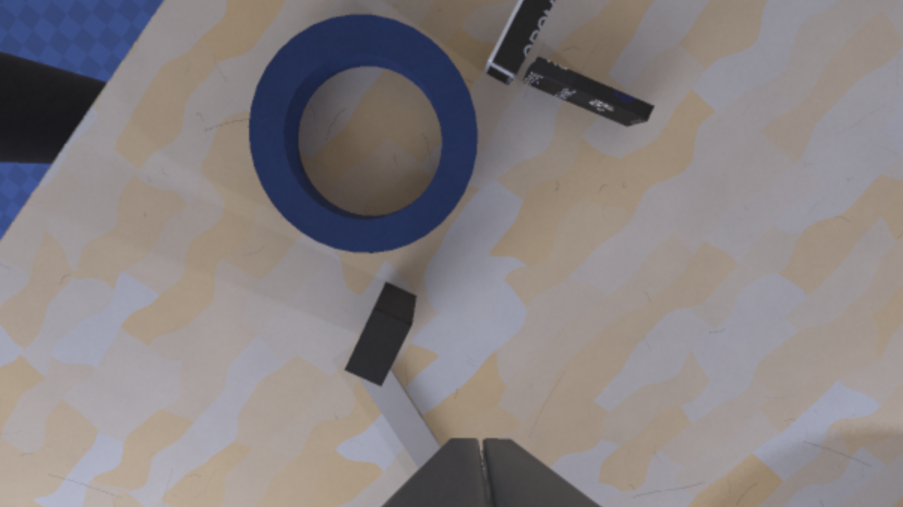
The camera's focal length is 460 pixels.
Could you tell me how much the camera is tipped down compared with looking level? 80 degrees
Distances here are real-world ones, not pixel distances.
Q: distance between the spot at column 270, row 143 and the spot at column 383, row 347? 4.4 inches
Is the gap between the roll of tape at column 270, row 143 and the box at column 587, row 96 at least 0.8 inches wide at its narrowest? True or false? true
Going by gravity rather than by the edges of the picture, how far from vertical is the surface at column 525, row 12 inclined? 89 degrees
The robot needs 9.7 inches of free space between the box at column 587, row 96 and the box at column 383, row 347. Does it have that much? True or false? false
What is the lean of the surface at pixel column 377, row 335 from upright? 90 degrees
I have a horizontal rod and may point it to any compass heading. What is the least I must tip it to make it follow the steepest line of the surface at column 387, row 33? 0 degrees
